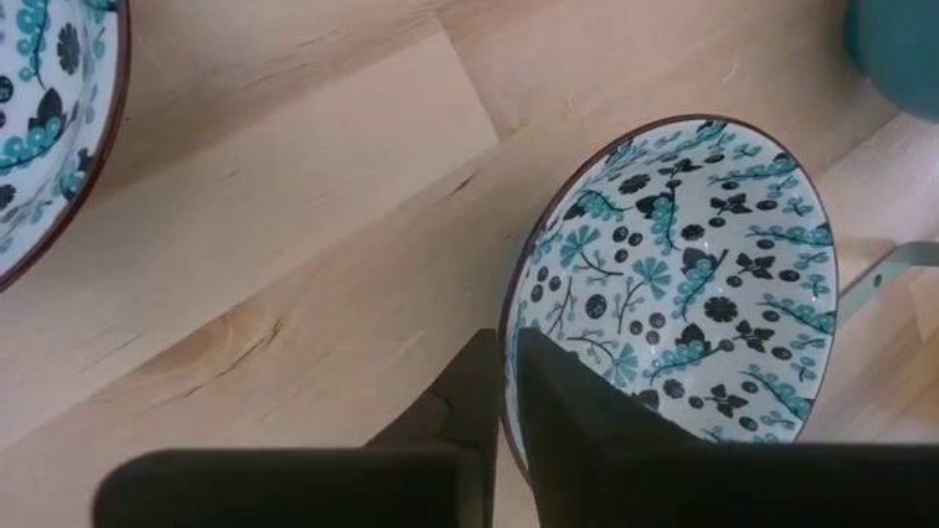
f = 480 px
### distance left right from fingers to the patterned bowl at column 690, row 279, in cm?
right by 7.2cm

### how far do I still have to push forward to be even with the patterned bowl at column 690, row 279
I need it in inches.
2.6in

